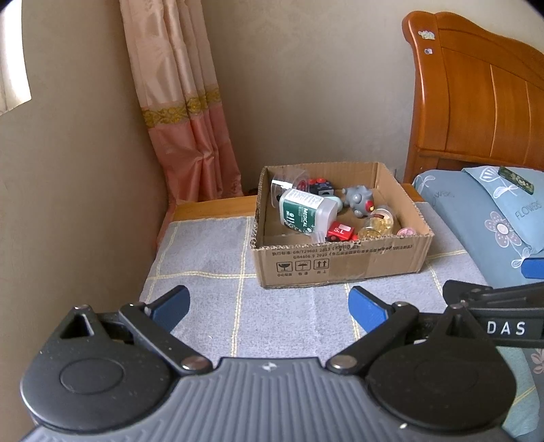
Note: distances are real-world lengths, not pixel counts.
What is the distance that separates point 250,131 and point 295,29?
45.6 centimetres

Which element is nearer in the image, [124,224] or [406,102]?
[124,224]

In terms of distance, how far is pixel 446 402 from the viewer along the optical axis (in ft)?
0.119

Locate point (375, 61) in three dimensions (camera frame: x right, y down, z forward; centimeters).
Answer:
(40.3, -63.2, 74.3)

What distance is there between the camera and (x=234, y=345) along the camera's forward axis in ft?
0.958

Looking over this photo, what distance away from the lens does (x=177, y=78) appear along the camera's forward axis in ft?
1.784

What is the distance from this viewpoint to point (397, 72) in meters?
0.753

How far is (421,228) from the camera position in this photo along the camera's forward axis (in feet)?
1.076

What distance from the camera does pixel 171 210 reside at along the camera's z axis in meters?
0.806

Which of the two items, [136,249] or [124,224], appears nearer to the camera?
[124,224]

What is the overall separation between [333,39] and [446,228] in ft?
2.492

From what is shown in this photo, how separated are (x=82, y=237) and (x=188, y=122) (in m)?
0.410

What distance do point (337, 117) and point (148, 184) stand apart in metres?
0.732

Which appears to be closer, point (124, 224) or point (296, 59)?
point (124, 224)

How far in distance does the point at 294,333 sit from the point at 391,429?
0.280 metres

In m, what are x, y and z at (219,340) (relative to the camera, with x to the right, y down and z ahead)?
(-0.064, 0.143, 0.299)

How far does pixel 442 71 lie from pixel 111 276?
1.200m

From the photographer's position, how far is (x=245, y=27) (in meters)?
0.707

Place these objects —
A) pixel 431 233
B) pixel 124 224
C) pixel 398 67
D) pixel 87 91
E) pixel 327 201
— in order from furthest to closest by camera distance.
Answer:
pixel 398 67, pixel 124 224, pixel 87 91, pixel 327 201, pixel 431 233

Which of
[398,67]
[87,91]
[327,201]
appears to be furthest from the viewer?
[398,67]

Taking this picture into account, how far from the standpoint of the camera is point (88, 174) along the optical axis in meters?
0.462

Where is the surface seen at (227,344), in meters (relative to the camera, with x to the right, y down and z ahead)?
(-0.052, 0.147, 0.294)

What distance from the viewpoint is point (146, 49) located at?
471 millimetres
